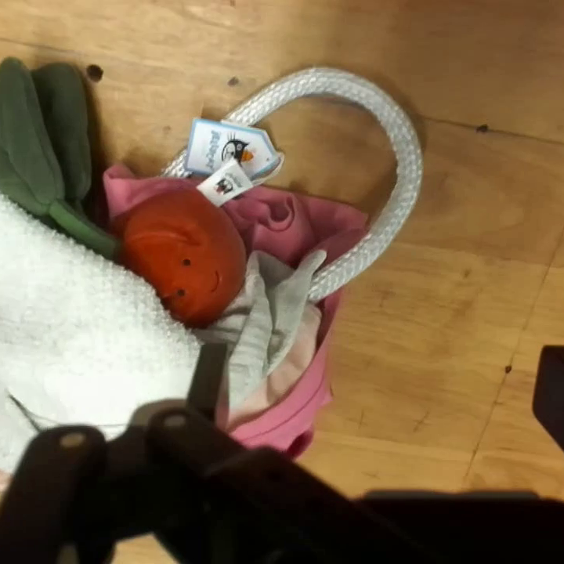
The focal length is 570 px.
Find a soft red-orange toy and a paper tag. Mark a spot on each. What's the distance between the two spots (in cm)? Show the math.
Soft red-orange toy: at (181, 240), depth ≈ 27.7 cm
Paper tag: at (222, 142), depth ≈ 32.0 cm
Gap in the image plane ≈ 6.0 cm
Depth gap = 32.0 - 27.7 = 4.3 cm
Total distance = √(gap in the image plane² + depth gap²) = √(6.0² + 4.3²) = 7.4 cm
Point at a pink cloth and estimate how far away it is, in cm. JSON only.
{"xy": [289, 224], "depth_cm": 31.7}
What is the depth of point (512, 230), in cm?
35.3
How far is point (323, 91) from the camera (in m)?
0.31
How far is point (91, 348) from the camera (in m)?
0.27
